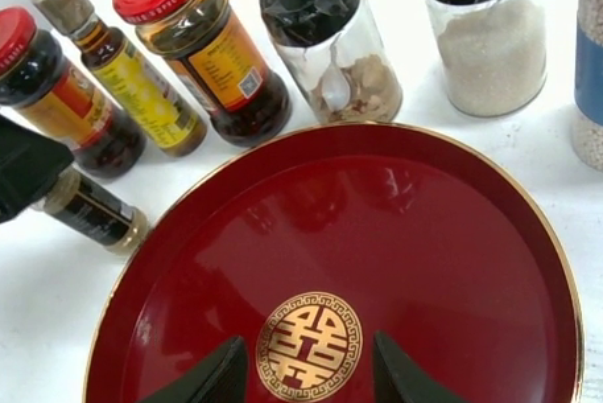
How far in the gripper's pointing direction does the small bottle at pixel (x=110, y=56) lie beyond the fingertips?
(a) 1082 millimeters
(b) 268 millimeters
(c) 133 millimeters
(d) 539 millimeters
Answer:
(b) 268 millimeters
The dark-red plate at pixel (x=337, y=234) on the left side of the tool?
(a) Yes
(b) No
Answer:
(b) No
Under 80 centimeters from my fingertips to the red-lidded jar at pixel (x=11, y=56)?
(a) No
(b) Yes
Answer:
(b) Yes
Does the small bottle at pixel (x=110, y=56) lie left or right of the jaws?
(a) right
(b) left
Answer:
(b) left
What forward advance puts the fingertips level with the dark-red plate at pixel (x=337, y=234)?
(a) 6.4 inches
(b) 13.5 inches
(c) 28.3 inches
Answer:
(a) 6.4 inches
